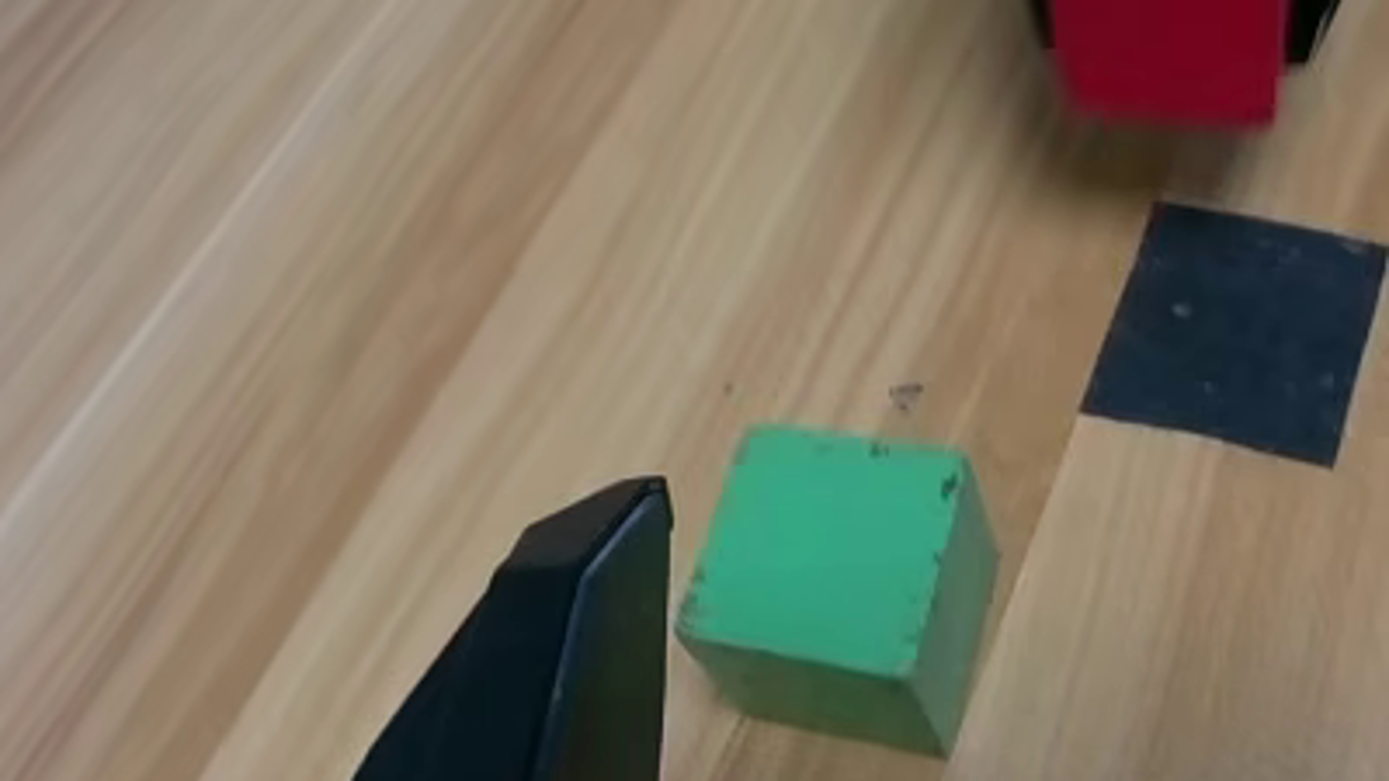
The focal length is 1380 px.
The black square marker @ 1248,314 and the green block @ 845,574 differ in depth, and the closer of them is the green block.
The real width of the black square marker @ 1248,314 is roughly 1.8 inches.
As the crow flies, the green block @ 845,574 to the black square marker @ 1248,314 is 4.1 inches.
